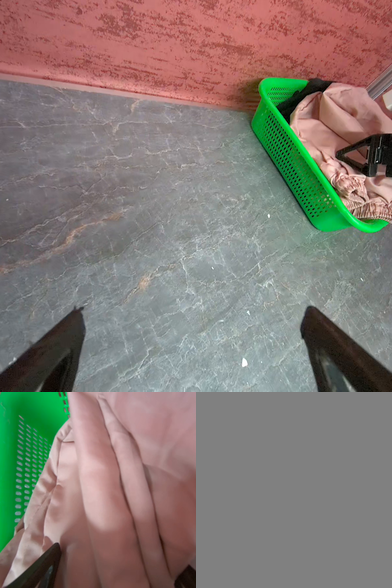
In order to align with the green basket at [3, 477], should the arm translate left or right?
left
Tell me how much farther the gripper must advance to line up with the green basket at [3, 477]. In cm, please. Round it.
5cm
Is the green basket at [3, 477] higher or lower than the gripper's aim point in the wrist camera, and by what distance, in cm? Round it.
up by 4cm
